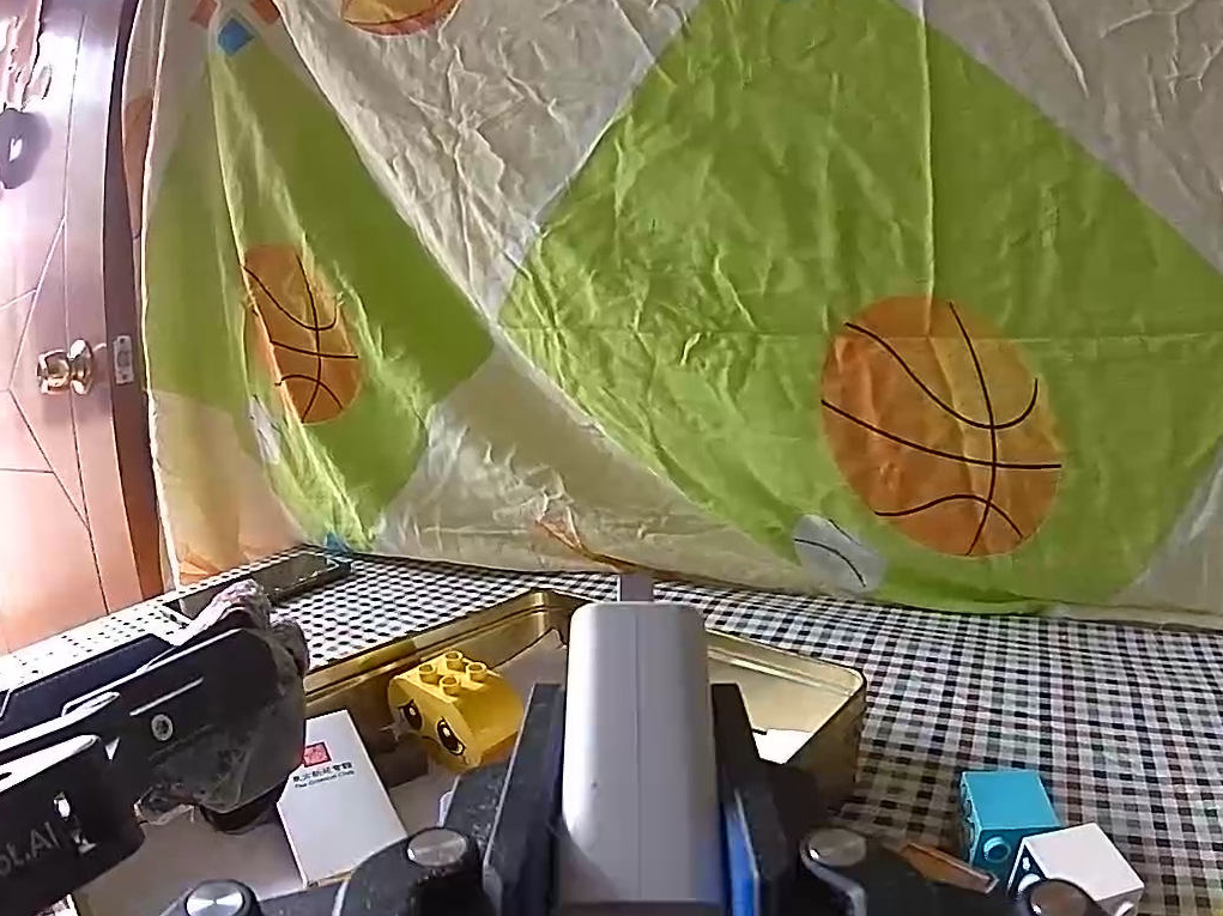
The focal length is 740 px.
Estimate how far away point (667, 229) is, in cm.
45.4
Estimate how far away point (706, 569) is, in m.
0.539
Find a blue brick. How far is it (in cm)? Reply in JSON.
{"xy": [1004, 812], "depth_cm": 22.1}
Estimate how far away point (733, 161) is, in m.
0.423
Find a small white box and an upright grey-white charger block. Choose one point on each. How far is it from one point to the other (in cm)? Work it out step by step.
Small white box: pixel (339, 794), depth: about 23.5 cm
Upright grey-white charger block: pixel (639, 770), depth: about 9.1 cm
Difference in the image plane: about 12.3 cm
Depth difference = 23.5 - 9.1 = 14.4 cm
Straight-line distance = sqrt(difference in the image plane^2 + depth difference^2) = sqrt(12.3^2 + 14.4^2) = 18.9 cm
